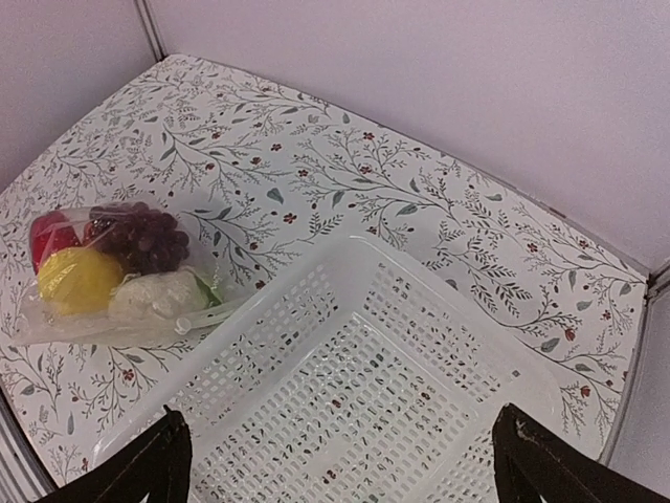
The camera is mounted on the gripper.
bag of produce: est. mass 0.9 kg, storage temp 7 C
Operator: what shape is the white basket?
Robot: rectangular with rounded corners
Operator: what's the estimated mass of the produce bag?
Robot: The produce bag's estimated mass is 0.9 kg.
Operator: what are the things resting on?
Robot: a white surface with a leafy floral print
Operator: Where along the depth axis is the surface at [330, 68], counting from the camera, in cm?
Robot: The depth is 54.8 centimetres.
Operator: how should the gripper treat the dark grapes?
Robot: hold gently, don't squeeze
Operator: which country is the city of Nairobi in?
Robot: Nairobi is in Kenya.
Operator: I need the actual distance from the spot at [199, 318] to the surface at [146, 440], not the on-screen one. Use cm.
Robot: I get 28.2 centimetres.
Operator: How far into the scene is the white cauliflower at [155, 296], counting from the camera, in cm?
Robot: Estimated at 31.2 centimetres.
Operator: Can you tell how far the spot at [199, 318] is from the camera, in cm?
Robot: Roughly 33.9 centimetres.
